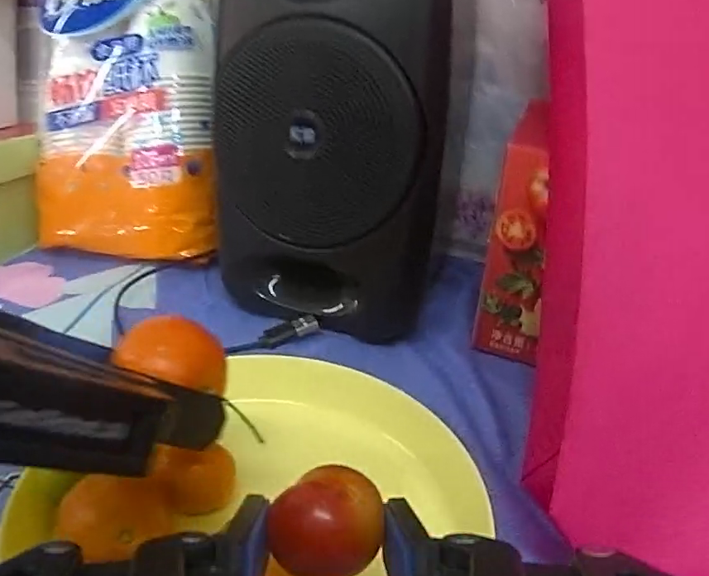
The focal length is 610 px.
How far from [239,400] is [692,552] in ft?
0.669

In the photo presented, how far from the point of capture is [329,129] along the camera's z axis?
0.968 ft

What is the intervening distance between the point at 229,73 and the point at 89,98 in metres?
0.138

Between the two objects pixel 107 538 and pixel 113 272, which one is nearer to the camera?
pixel 107 538

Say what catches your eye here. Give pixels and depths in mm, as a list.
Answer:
- red apple-like fruit [327, 522]: 121 mm

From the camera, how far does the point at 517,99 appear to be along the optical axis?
38.8cm

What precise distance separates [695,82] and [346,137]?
164mm

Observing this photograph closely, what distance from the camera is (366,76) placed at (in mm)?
280

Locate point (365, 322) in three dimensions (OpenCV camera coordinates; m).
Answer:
(0.006, 0.018, 0.330)

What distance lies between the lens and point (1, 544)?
182mm

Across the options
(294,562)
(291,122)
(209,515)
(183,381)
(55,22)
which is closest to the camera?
(294,562)

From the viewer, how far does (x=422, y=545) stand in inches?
3.92

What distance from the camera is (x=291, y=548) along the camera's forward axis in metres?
0.121

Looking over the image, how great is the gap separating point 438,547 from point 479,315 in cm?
23.2

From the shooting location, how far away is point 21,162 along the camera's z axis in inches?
16.02

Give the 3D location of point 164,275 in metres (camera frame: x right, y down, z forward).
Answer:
(-0.126, -0.010, 0.396)

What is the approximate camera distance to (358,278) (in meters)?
0.323

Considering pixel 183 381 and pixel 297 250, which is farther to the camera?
pixel 297 250
